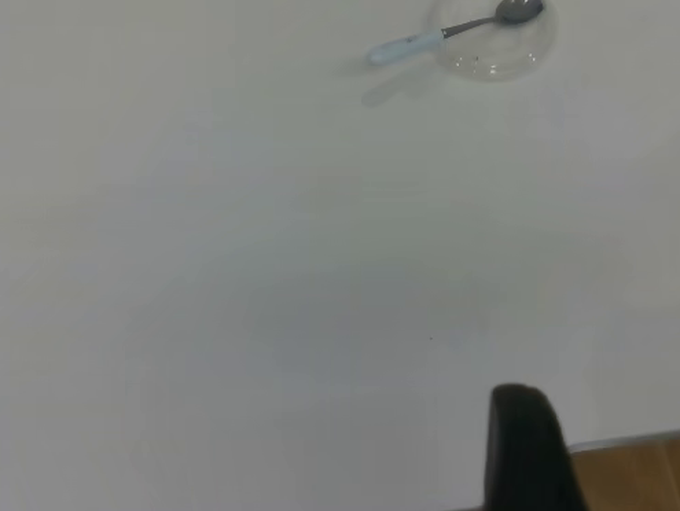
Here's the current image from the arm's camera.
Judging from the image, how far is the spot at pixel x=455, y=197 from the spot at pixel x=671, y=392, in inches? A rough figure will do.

7 in

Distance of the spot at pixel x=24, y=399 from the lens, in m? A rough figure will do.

0.48 m

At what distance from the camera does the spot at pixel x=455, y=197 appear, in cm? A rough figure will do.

52 cm

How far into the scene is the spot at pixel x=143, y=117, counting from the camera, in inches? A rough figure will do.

22 in

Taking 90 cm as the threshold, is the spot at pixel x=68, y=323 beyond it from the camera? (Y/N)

N

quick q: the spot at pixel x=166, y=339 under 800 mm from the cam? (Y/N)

Y

